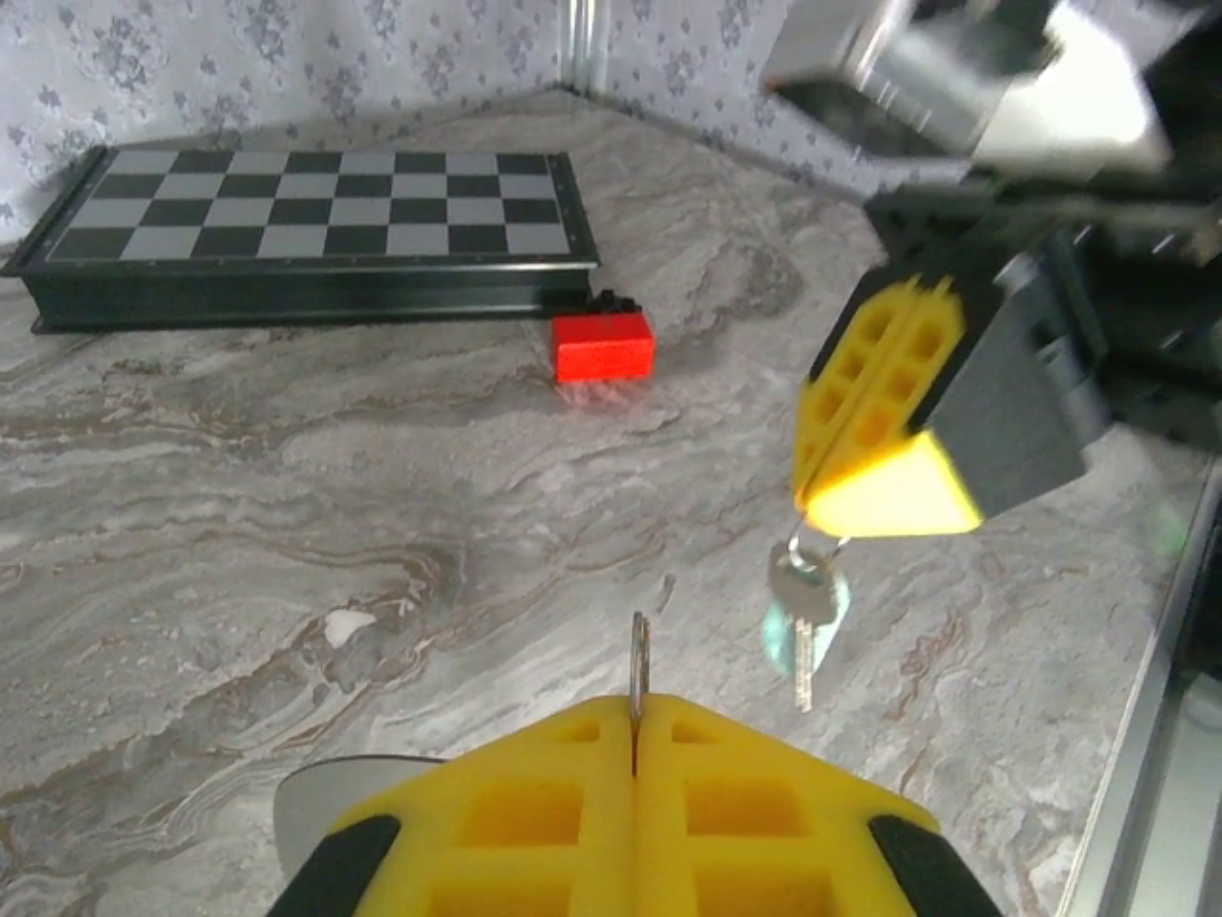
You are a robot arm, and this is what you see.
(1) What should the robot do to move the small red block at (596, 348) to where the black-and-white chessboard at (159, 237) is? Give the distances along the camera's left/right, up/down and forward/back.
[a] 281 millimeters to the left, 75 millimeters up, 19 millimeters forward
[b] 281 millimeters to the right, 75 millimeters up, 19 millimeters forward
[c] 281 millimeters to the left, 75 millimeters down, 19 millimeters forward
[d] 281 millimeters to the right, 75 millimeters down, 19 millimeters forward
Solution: [a] 281 millimeters to the left, 75 millimeters up, 19 millimeters forward
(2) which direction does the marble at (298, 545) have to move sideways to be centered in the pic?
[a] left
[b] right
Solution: [b] right
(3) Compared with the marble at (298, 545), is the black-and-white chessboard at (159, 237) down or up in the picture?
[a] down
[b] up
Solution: [b] up
